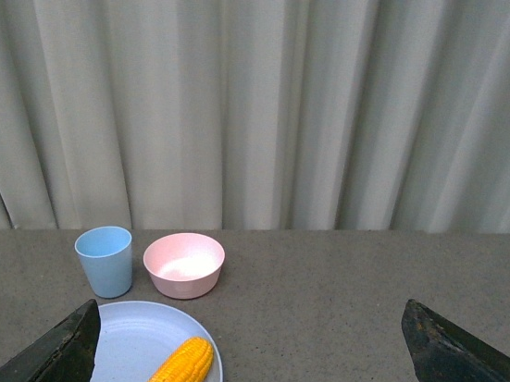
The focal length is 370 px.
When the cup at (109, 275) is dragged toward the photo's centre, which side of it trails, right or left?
left
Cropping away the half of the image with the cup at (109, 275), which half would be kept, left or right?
right
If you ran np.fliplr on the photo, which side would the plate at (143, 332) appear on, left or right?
right
